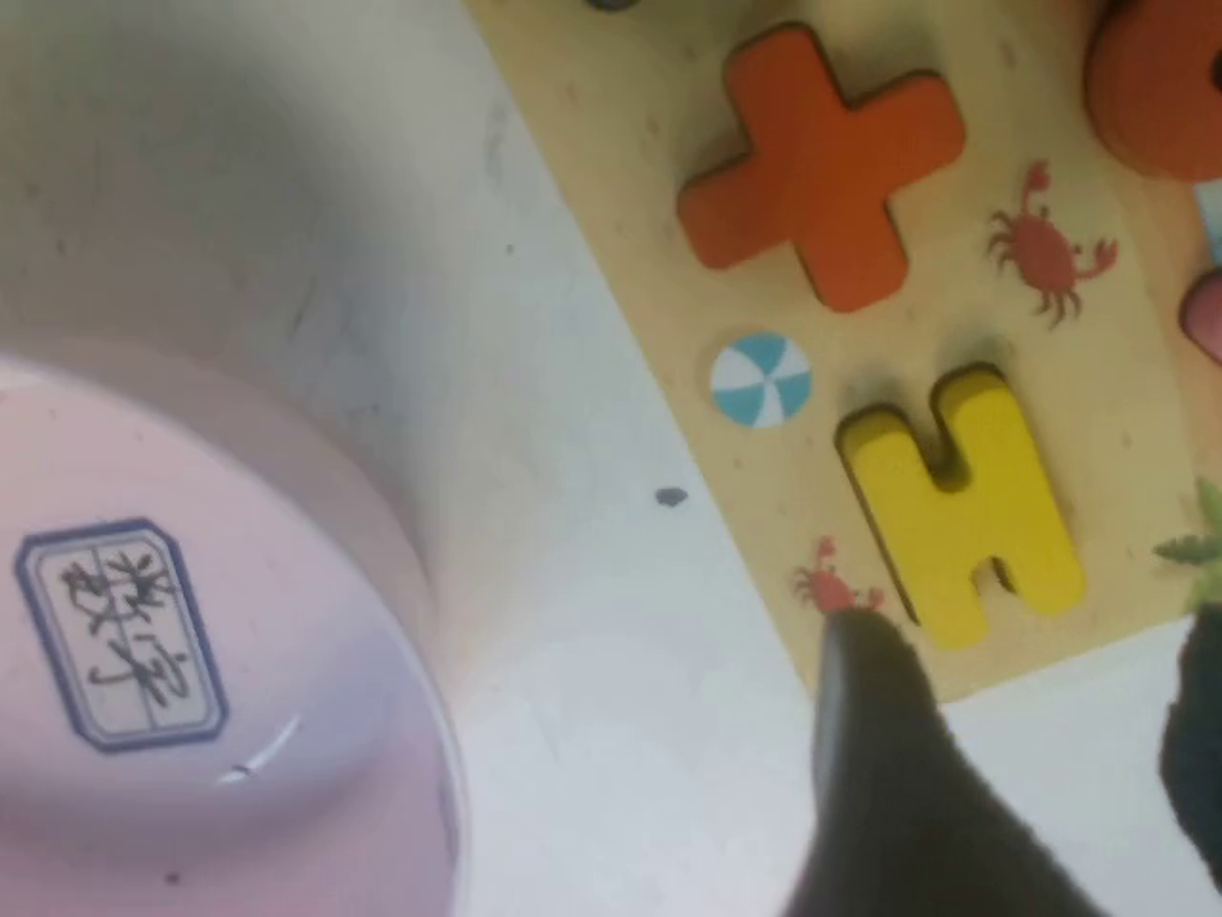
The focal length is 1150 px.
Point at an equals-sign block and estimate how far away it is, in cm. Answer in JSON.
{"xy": [965, 501], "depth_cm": 15.9}
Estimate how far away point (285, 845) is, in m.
0.187
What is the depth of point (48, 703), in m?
0.185
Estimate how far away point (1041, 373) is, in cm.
15.7
